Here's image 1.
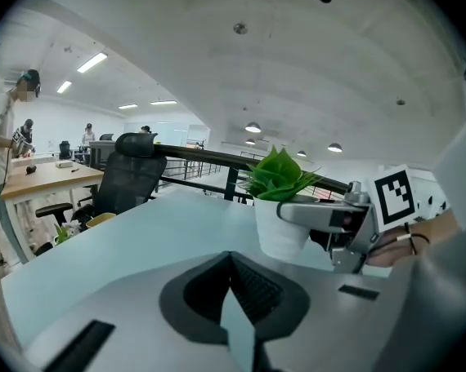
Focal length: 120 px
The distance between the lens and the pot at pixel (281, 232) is 0.17 metres.
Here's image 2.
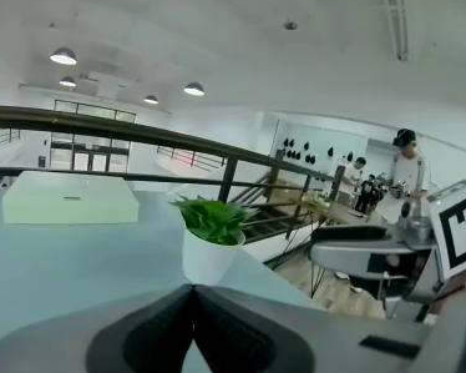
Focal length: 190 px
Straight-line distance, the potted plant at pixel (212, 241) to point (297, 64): 4.60 metres.
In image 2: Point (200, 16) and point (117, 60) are 3.21 metres apart.
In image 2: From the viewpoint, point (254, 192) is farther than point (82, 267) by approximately 3.79 metres.
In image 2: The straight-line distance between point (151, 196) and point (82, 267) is 0.44 metres.
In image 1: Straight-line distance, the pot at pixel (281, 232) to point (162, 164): 0.70 metres.
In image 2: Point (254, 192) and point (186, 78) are 4.56 metres apart.
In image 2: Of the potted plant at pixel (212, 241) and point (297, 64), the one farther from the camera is point (297, 64).
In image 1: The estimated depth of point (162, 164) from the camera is 0.64 metres.
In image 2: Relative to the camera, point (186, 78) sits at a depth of 5.71 metres.
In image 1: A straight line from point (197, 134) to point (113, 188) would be 5.32 metres long.
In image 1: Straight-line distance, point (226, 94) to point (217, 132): 1.92 metres.
